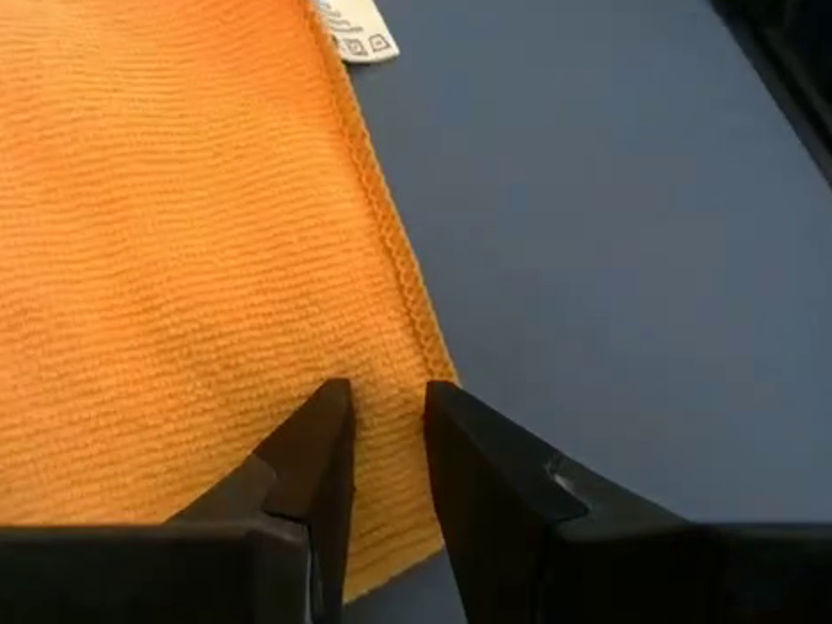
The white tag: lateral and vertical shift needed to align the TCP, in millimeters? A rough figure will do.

The move is 2 mm left and 68 mm up.

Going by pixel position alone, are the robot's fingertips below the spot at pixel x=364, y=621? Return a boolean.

False.

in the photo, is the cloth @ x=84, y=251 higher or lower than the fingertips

In the photo, the cloth @ x=84, y=251 appears higher than the fingertips.

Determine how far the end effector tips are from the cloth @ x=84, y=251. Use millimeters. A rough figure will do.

Distance is 66 mm.

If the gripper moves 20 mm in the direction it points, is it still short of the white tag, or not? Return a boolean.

true

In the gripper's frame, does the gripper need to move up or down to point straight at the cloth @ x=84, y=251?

In the tool frame, the vertical direction toward the cloth @ x=84, y=251 is up.

